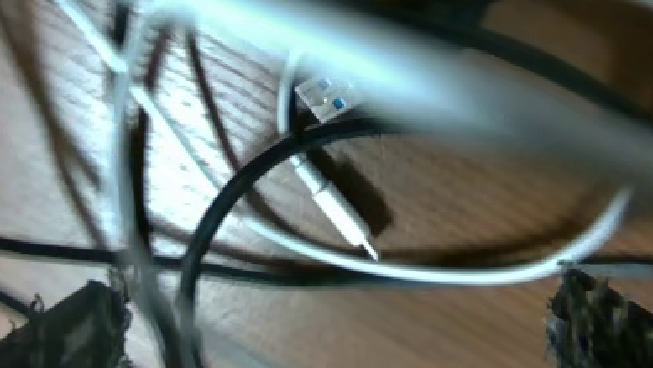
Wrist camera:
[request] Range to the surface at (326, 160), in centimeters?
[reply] Somewhere near 14.0 centimeters.
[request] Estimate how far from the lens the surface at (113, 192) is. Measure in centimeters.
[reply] Roughly 15.2 centimeters from the viewpoint.
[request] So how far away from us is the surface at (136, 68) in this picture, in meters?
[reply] Depth: 0.133 meters.
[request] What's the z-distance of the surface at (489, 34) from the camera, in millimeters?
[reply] 121 millimeters from the camera.
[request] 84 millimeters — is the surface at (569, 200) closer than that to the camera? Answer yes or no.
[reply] no
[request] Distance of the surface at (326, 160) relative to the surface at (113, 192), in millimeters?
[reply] My estimate is 61 millimeters.
